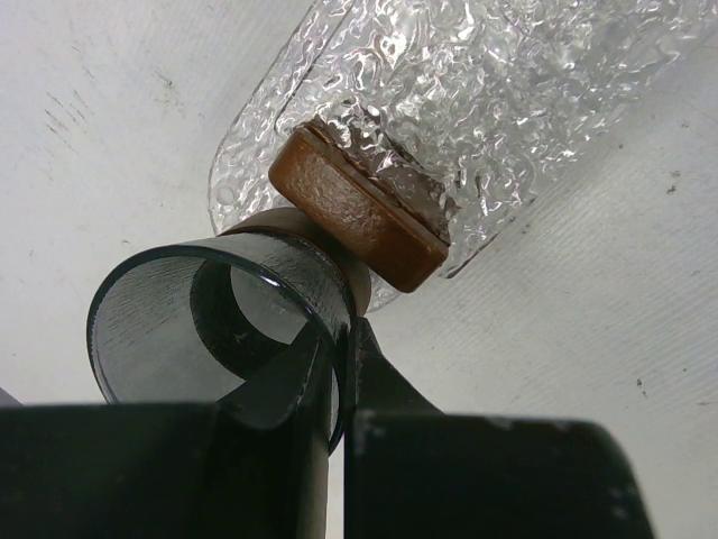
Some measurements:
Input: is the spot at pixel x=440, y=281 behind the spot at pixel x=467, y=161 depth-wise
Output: Yes
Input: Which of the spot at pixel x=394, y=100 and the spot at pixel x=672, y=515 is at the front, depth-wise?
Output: spot at pixel x=394, y=100
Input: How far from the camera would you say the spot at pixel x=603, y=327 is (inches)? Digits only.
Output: 8.4
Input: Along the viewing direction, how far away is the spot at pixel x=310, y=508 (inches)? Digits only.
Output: 2.8
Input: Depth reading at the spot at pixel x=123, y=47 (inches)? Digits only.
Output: 8.3
